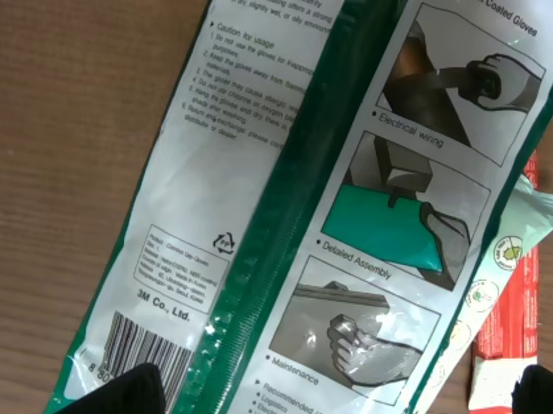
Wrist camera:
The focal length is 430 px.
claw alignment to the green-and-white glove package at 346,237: Right: 0.4 cm, then up: 0.6 cm
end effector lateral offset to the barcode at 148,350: Left: 7.1 cm
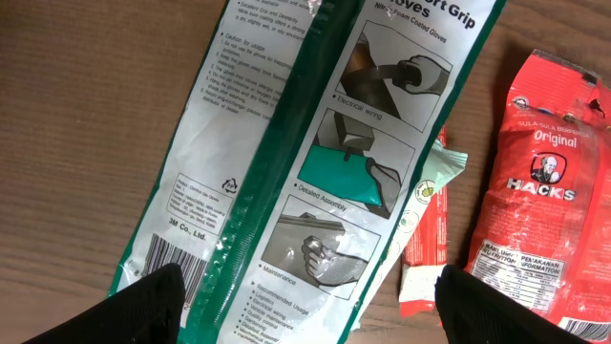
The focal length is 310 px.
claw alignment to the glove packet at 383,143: Right: 3.7 cm, then up: 1.9 cm
